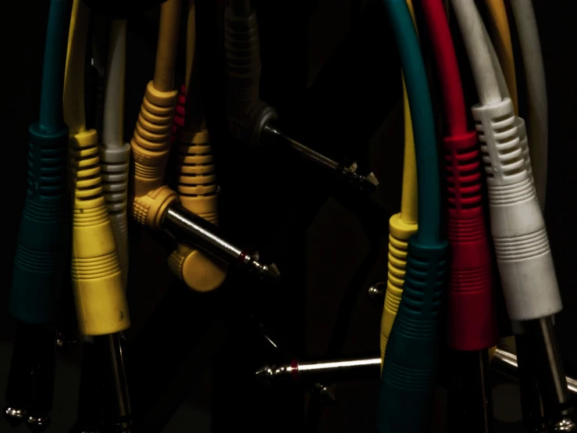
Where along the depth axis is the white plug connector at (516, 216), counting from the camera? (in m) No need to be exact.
0.29 metres.
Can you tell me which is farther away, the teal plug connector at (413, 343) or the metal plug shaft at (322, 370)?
The metal plug shaft.
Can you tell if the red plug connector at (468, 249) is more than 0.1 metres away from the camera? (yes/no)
Yes.
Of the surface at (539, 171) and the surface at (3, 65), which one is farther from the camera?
The surface at (3, 65).
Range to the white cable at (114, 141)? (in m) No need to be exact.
0.33 metres.
